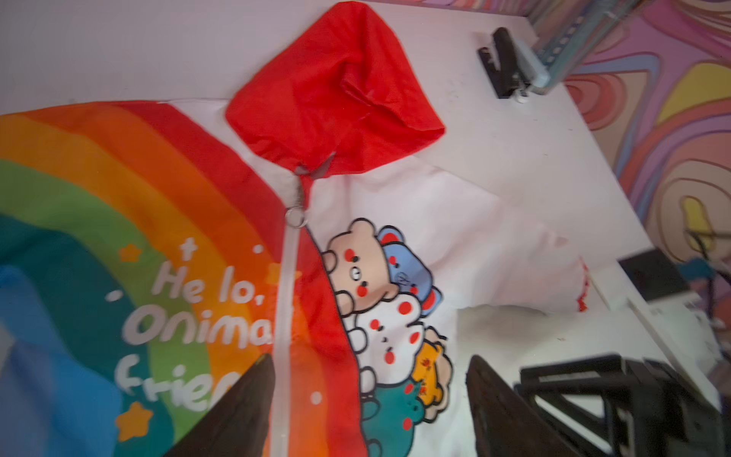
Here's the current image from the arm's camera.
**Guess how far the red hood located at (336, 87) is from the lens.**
around 311 mm

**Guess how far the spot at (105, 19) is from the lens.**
around 279 mm

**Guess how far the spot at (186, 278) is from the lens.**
around 221 mm

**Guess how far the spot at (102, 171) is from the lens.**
around 221 mm

